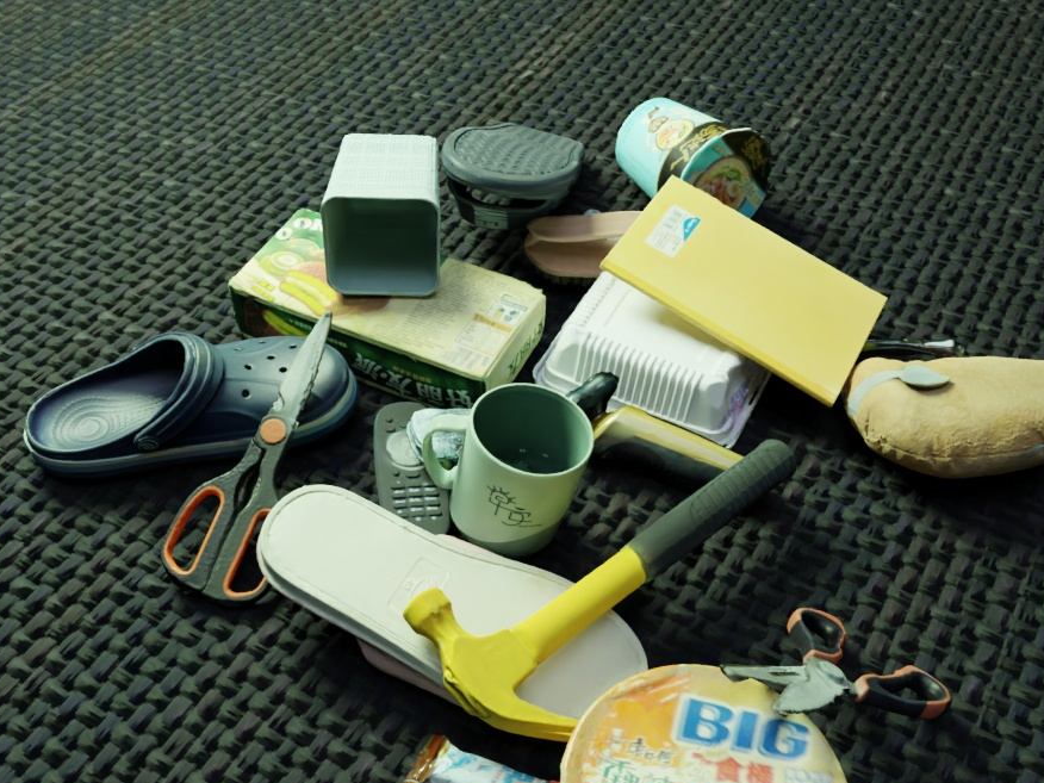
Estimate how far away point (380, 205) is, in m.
0.83
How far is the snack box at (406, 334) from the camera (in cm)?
90.5
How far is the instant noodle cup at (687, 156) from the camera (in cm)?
100.8
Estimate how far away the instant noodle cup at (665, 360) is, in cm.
88.0
